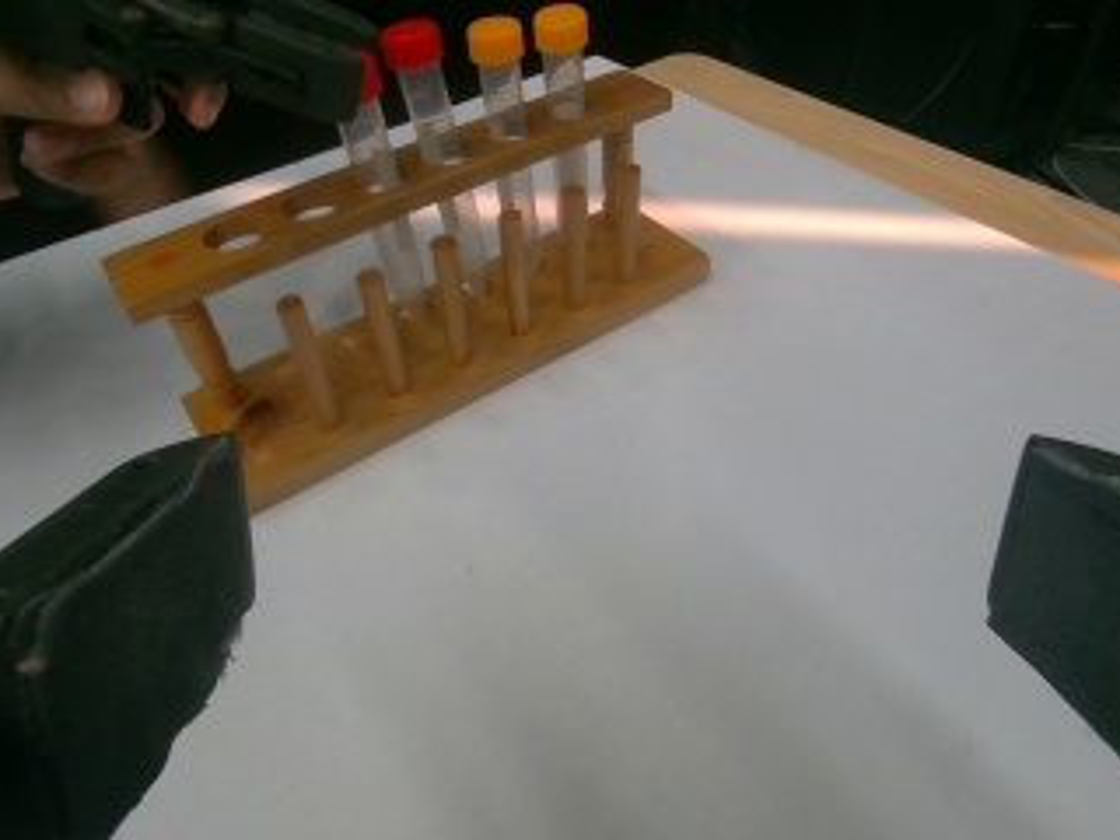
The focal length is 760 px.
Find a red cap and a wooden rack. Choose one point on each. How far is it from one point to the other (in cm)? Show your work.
Red cap: pixel (411, 40), depth ≈ 27.0 cm
Wooden rack: pixel (365, 379), depth ≈ 32.0 cm
Gap across the image ≈ 12.1 cm
Depth gap = 32.0 - 27.0 = 5.0 cm
Straight-line distance = √(gap across the image² + depth gap²) = √(12.1² + 5.0²) = 13.1 cm
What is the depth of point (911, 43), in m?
1.35
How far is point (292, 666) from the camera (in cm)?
24.6
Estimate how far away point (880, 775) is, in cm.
21.1
